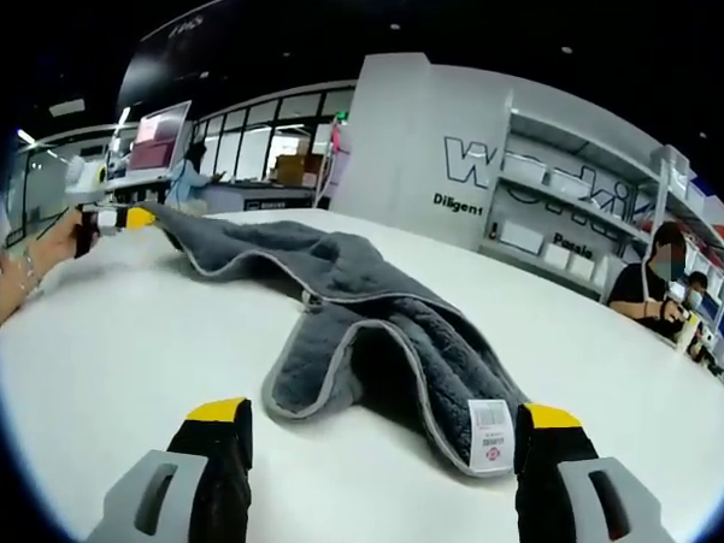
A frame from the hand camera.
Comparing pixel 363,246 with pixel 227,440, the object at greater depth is pixel 363,246.
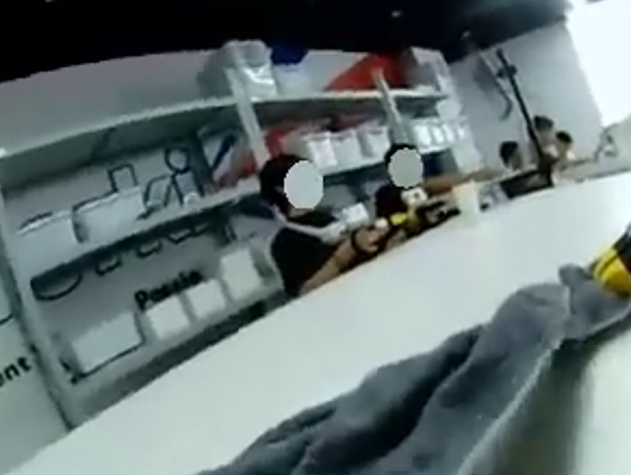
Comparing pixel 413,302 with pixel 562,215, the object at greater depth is pixel 562,215.
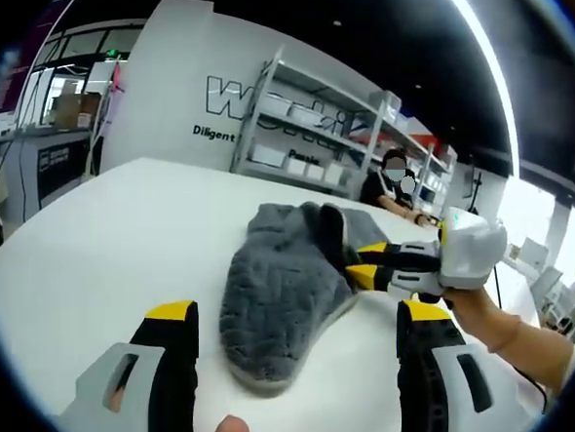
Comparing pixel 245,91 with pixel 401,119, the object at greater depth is pixel 401,119.
